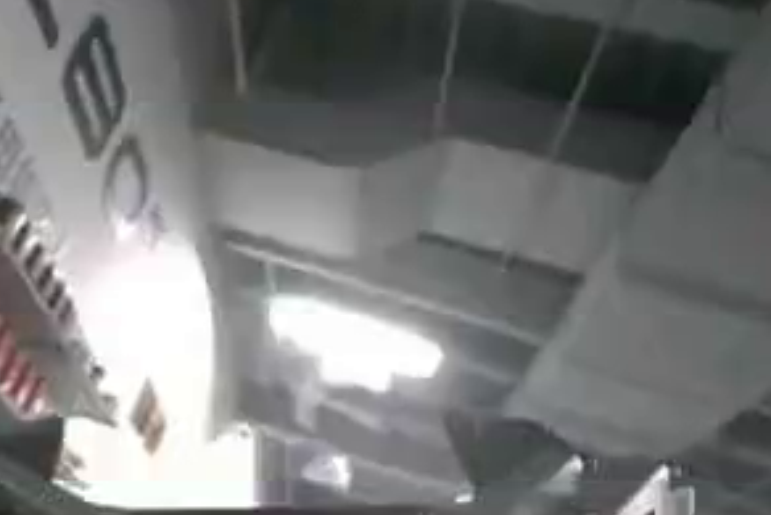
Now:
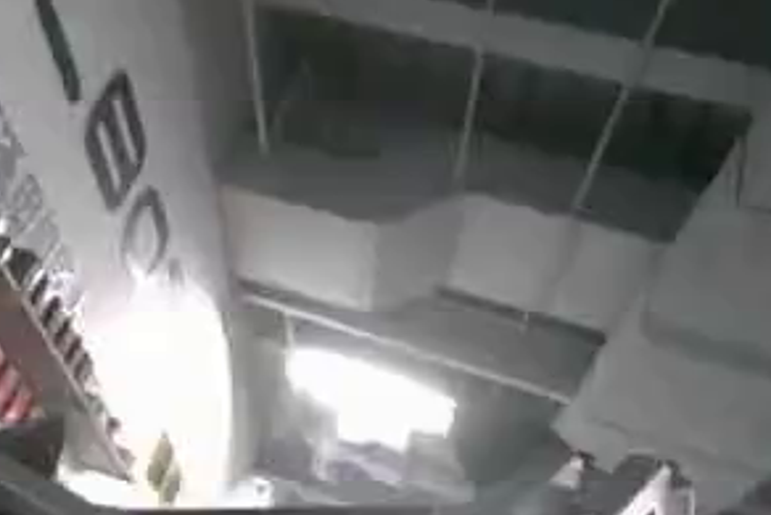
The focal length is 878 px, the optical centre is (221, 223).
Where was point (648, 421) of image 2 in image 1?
[622, 360]
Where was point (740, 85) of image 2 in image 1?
[719, 25]
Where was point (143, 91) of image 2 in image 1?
[121, 34]
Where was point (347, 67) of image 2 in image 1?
[326, 11]
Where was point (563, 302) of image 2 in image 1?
[541, 245]
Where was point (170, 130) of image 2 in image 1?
[148, 75]
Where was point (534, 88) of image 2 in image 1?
[514, 30]
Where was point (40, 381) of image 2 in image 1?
[24, 327]
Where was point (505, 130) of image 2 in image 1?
[485, 74]
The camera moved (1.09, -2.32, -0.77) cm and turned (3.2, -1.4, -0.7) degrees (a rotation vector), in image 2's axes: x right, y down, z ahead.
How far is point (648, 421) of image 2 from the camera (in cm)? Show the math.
In image 1: (622, 360)
Lens distortion: small
Without the rotation = (622, 360) rotated by (-3.2, 1.4, 0.7) degrees = (651, 418)
Parallax in x = 651 - 648 = 3 px, too small to triangulate
Estimated depth ≈ 522.9 cm
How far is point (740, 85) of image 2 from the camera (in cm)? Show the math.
In image 1: (719, 25)
Lens distortion: small
Without the rotation = (719, 25) rotated by (-3.2, 1.4, 0.7) degrees = (744, 80)
Parallax in y = 80 - 85 = -5 px, too small to triangulate
Estimated depth ≈ 365.7 cm
